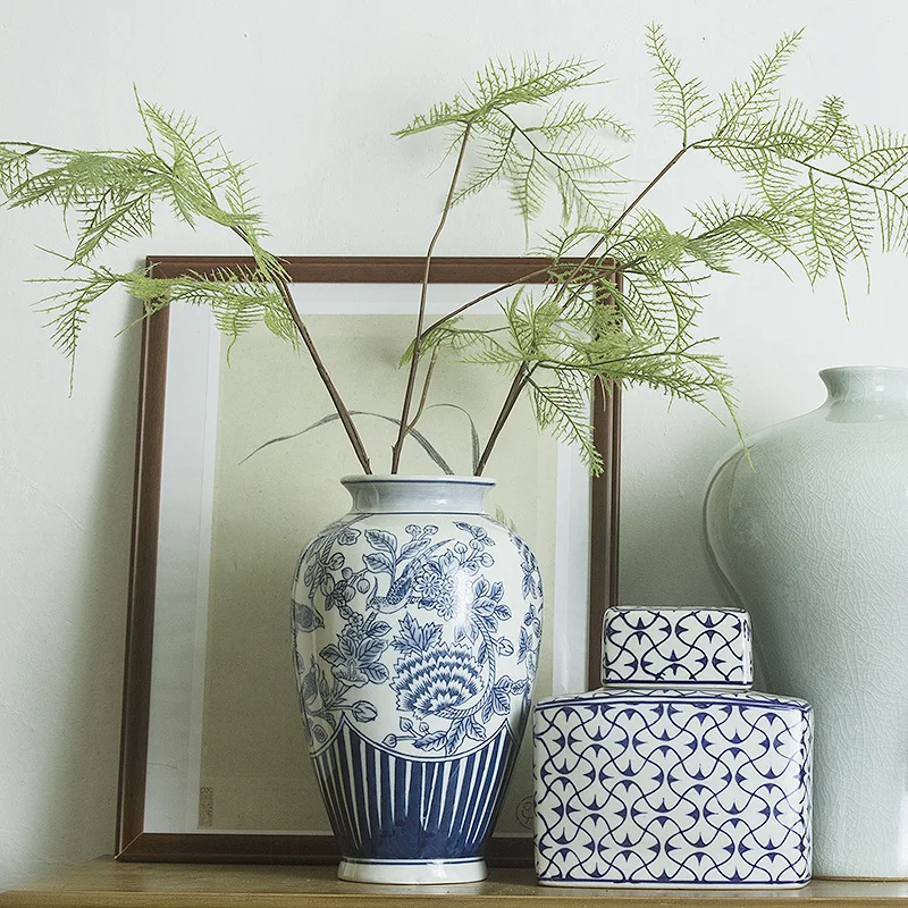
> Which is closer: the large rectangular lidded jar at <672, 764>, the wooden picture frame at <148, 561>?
The nearer one is the large rectangular lidded jar.
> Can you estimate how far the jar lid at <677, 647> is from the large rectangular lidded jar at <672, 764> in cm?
My estimate is 10 centimeters.
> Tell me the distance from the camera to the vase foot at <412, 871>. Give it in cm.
The camera is 146 centimeters from the vase foot at <412, 871>.
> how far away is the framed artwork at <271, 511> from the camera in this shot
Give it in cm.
Close to 171 centimeters.
